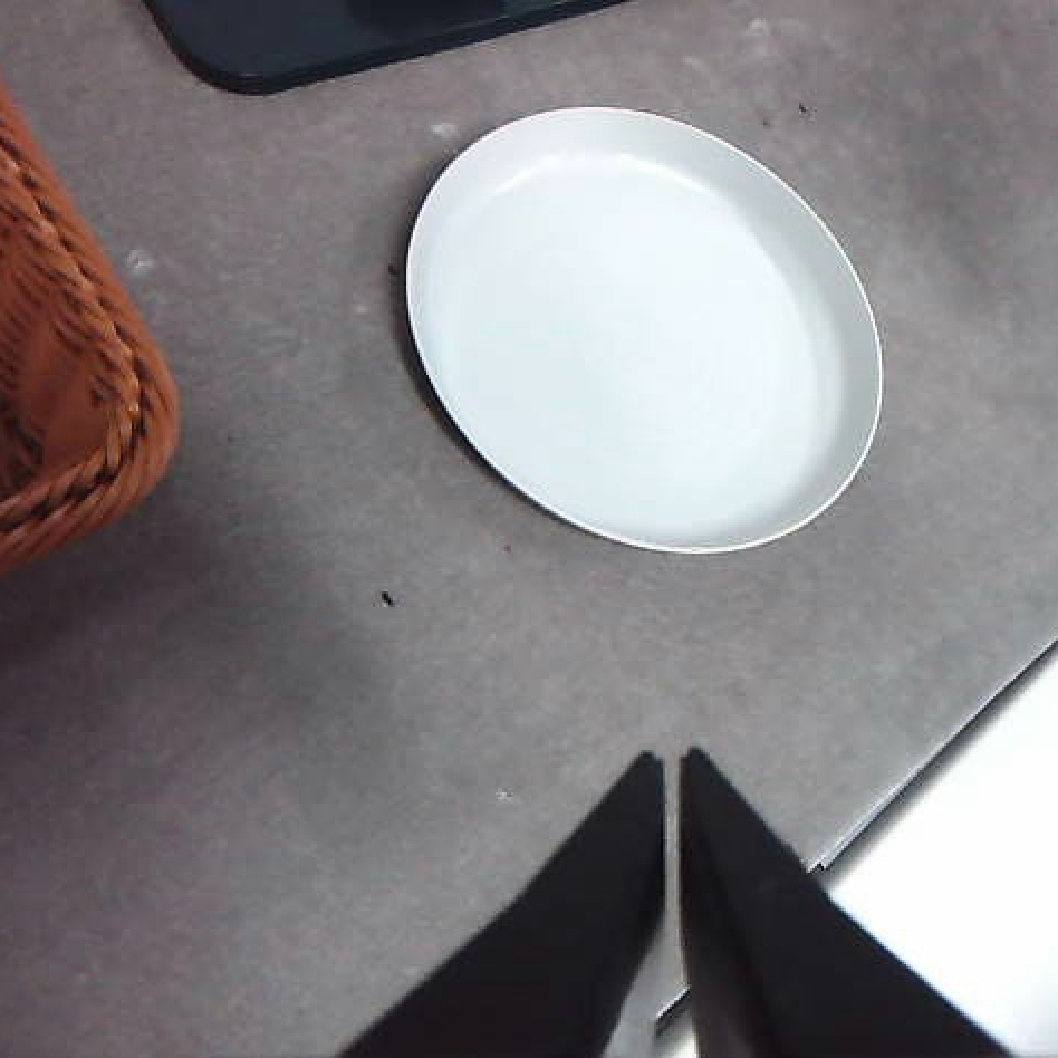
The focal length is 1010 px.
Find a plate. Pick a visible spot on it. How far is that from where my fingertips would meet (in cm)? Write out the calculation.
Where the fingertips would meet: at (681, 780), depth ≈ 12.3 cm
Plate: at (481, 202), depth ≈ 38.1 cm
Ahead = object depth - fingertip depth = 38.1 - 12.3 = 25.8 cm
Right of the fingertips ≈ -7.3 cm
Down from the fingertips ≈ -15.5 cm
Total distance = √(ahead² + right² + down²) = √(25.8² + (-7.3)² + (-15.5)²) = 31.0 cm
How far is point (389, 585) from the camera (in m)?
0.326
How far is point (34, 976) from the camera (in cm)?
25.8
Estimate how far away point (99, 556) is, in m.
0.298
